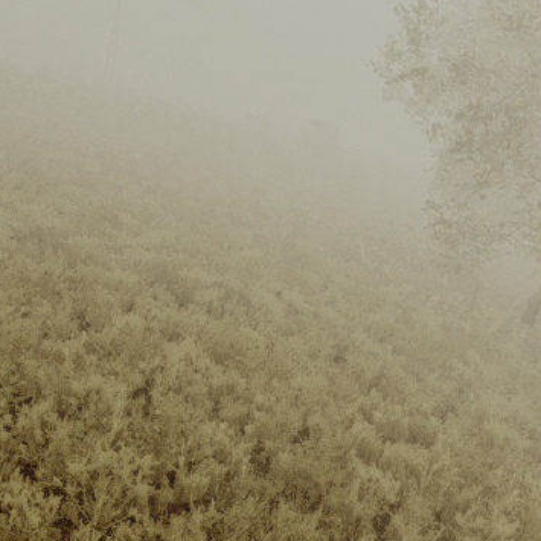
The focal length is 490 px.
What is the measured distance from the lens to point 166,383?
238 inches

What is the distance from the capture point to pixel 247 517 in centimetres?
428

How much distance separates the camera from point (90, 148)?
17.4 meters

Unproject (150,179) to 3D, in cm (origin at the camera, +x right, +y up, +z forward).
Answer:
(-399, 312, 1613)

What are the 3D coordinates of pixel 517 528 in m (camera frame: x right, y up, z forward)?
(2.53, -2.58, 5.22)

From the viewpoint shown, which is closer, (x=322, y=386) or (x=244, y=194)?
(x=322, y=386)

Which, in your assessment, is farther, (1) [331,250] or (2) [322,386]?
(1) [331,250]

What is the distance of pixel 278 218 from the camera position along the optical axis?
15.5 m

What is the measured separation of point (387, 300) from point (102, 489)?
7333 mm

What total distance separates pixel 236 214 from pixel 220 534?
10338 mm

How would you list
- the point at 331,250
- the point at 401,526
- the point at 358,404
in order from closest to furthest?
the point at 401,526, the point at 358,404, the point at 331,250

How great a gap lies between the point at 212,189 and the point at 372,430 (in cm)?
1174

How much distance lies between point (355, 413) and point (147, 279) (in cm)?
441

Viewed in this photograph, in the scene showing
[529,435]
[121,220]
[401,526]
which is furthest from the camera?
[121,220]

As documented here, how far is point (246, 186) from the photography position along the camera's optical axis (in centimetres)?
1887

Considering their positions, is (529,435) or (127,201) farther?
(127,201)

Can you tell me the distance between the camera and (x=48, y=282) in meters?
7.80

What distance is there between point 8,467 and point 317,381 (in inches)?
130

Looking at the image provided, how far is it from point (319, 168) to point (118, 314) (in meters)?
23.7

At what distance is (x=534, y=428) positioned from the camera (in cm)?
770

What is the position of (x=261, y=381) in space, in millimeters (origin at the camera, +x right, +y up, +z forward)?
(-103, -1355, 6331)

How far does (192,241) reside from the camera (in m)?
10.2

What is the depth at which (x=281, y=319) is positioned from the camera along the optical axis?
802 cm
